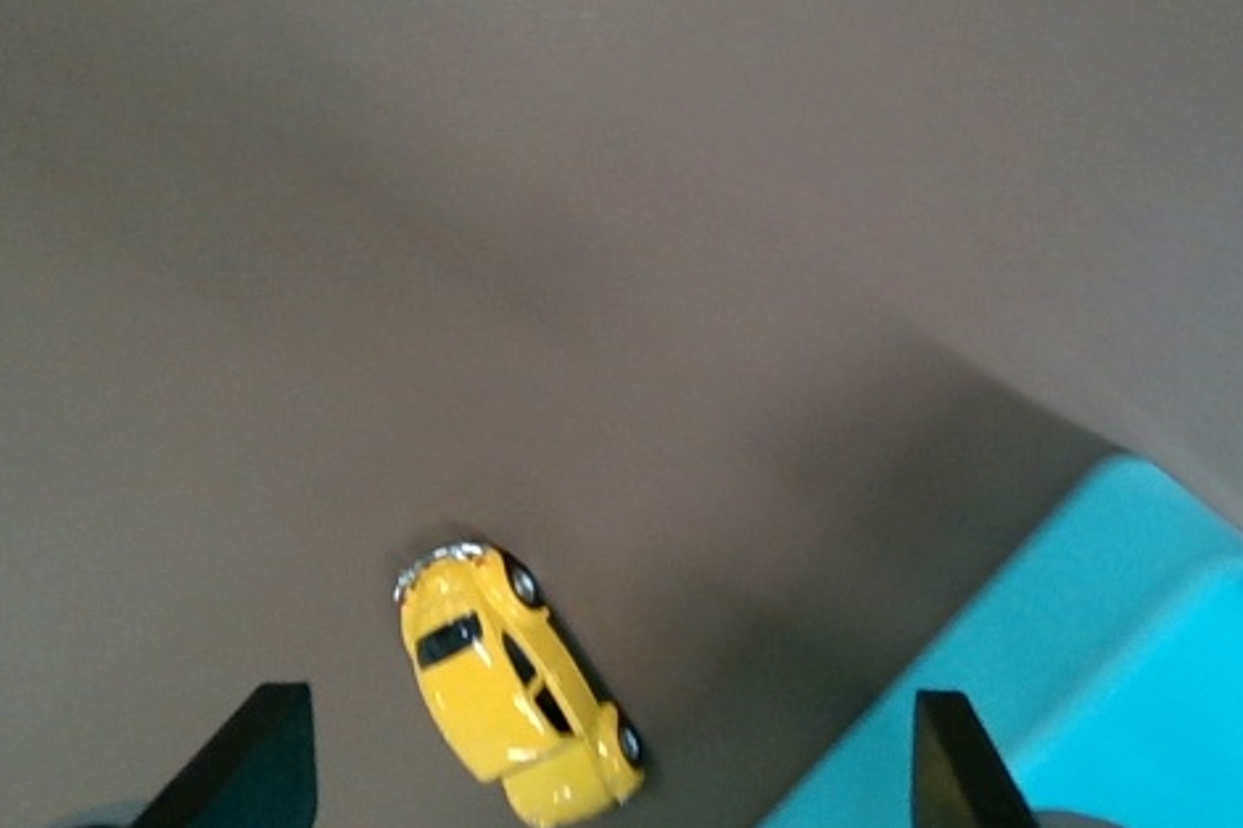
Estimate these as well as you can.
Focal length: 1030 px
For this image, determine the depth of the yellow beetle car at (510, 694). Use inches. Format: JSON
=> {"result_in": 13.1}
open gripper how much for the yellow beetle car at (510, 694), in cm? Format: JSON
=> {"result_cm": 4.8}
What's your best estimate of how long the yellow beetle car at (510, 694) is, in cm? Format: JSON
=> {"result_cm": 10.6}
